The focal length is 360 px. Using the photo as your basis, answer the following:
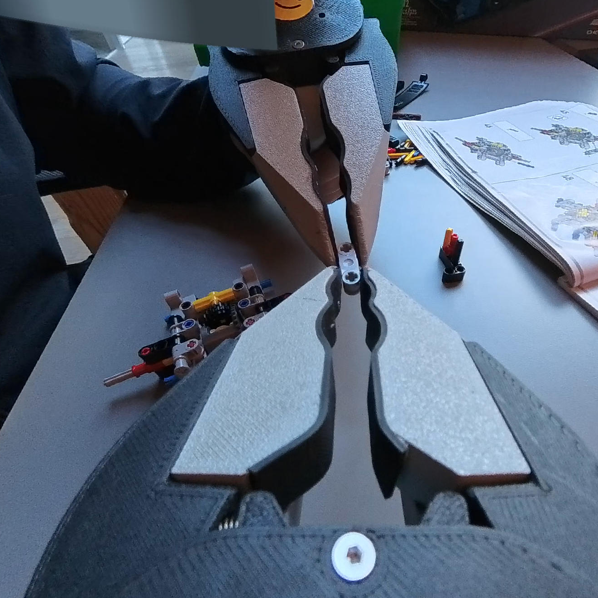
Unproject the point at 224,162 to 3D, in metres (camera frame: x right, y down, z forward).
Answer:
(-0.059, -0.115, 0.323)

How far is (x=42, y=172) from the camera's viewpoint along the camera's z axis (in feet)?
1.399

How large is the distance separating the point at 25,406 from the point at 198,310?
4.21 inches

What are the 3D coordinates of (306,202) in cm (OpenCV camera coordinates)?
(0.5, -4.1, 15.7)

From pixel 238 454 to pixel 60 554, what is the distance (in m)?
0.027

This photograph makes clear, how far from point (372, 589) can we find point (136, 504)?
0.131 ft

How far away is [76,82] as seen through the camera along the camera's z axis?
0.334m

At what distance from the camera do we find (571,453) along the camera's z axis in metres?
0.060

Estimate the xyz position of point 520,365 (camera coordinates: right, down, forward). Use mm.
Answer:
(123, 37, 184)

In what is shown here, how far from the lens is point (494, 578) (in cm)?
4.4

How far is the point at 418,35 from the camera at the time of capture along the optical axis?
0.654 m

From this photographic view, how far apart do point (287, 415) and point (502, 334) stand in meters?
0.175

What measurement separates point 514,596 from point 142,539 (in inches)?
2.08

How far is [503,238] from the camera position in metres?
0.255

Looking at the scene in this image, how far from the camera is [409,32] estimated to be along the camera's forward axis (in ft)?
2.217

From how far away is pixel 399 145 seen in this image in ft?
1.211

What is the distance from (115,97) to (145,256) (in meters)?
0.140

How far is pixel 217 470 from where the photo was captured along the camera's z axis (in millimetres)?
67
